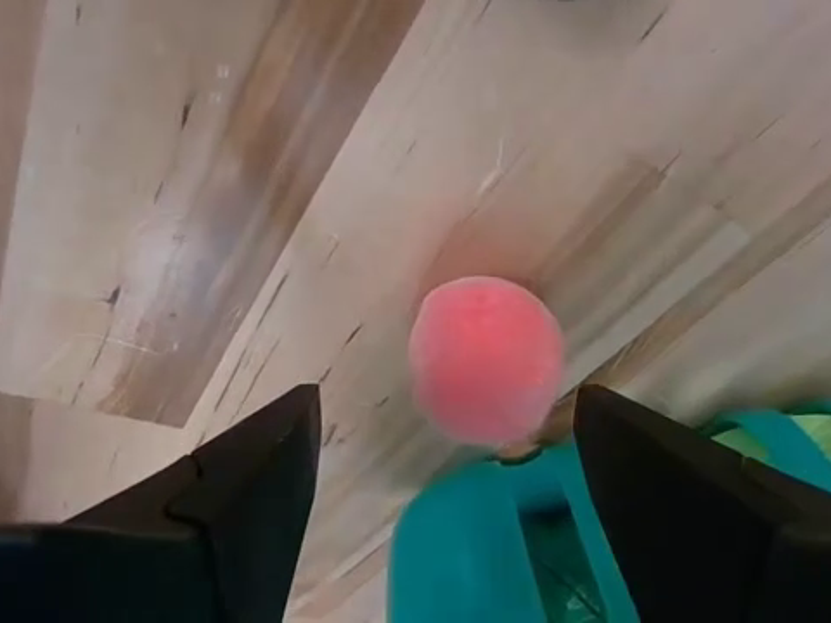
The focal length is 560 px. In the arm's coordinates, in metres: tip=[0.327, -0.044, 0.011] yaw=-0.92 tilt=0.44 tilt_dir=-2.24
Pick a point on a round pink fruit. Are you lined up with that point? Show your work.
Round pink fruit: at (487, 357)
Where the gripper would land: (460, 413)
Error right in the picture ≈ 0.005 m
Error up in the picture ≈ 0.014 m
Picture right, in the arm's axes = (cos(yaw), sin(yaw)) = (cos(-0.92), sin(-0.92)) = (0.606, -0.796)
Picture up, in the arm's axes = (-sin(yaw), cos(yaw)) = (0.796, 0.606)
Move = error right × picture right + error up × picture up = 0.005 × (0.606, -0.796) + 0.014 × (0.796, 0.606) = (0.014, 0.005) m
New position = tip + move = (0.327, -0.044) + (0.014, 0.005) = (0.341, -0.039) m
Distance to move = √(0.014² + 0.005²) = 0.015 m
Lined up (within 0.02 m)? 0.015 < 0.02, so yes
